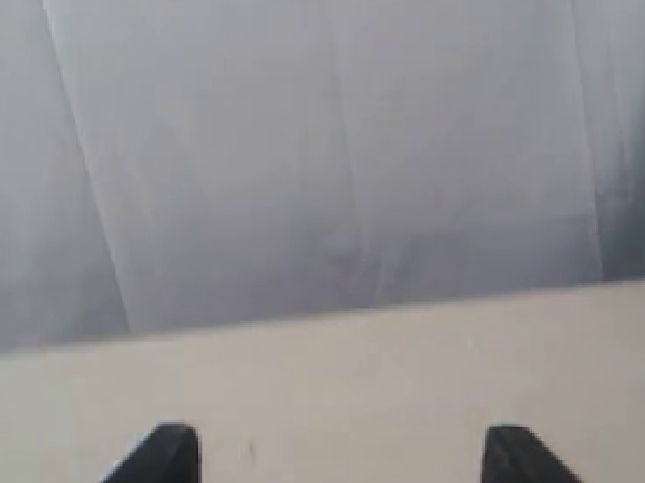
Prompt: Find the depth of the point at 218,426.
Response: 0.578 m.

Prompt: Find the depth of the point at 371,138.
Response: 0.736 m.

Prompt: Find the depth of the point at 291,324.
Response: 0.714 m.

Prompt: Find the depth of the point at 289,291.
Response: 0.799 m.

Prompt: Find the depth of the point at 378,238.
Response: 0.772 m.

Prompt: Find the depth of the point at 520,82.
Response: 0.703 m.

